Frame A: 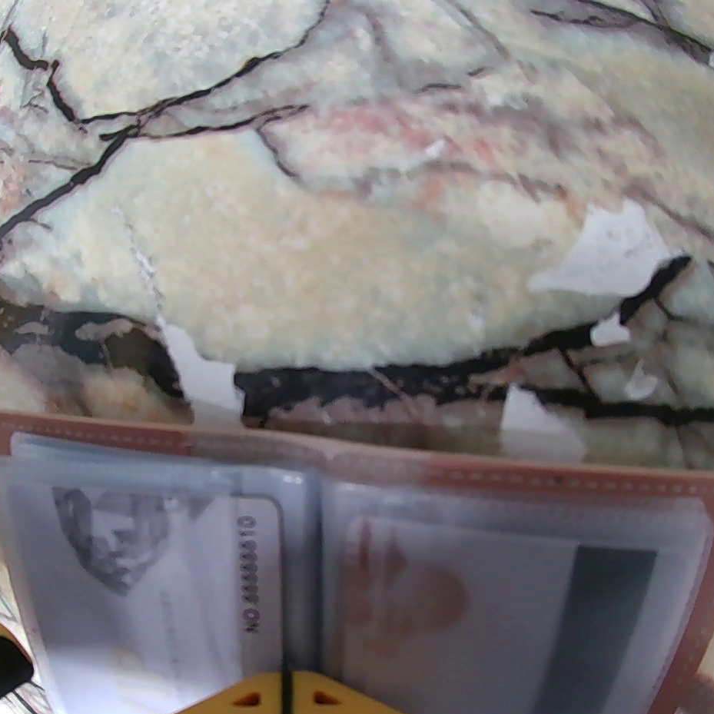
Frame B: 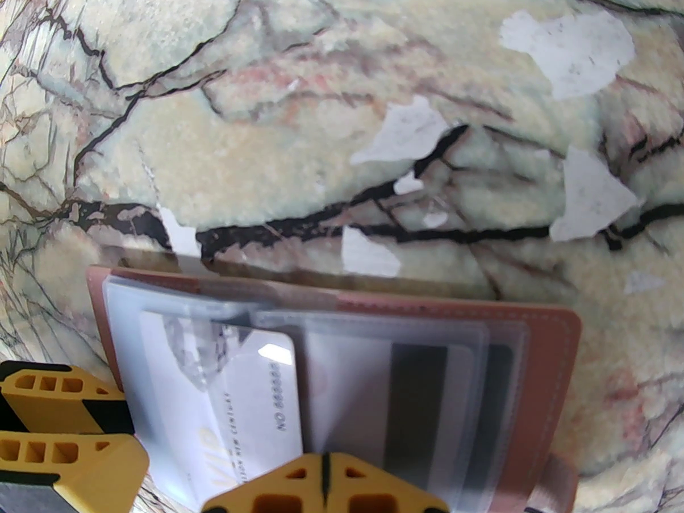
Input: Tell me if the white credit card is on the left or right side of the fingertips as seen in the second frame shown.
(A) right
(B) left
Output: (B)
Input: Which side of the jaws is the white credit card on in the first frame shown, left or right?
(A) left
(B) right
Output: (A)
